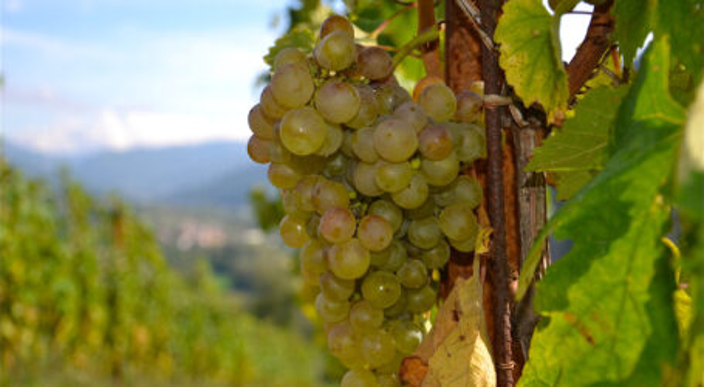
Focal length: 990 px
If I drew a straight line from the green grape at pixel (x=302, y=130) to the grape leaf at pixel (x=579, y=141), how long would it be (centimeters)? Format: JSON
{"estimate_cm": 8.8}
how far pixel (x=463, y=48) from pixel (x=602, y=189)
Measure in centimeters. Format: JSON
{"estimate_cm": 11.6}
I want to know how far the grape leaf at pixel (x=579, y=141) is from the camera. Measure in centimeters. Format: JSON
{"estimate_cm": 30.3}
